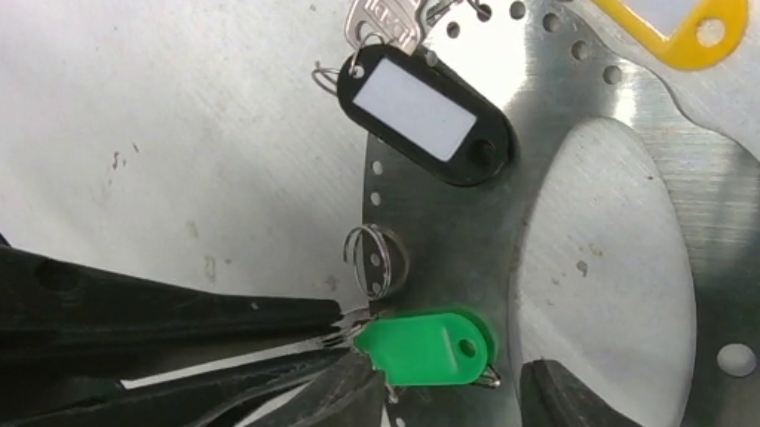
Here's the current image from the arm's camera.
If y coordinates were measured upward from the bottom edge of the photo, which of the black-tagged key @ (x=407, y=98) or the green tag @ (x=428, y=350) would have the larger y?
=> the black-tagged key
Starting a slow downward pan at the top of the picture, which would a viewer see before the other: the black-tagged key @ (x=407, y=98) or the green tag @ (x=428, y=350)?
=> the black-tagged key
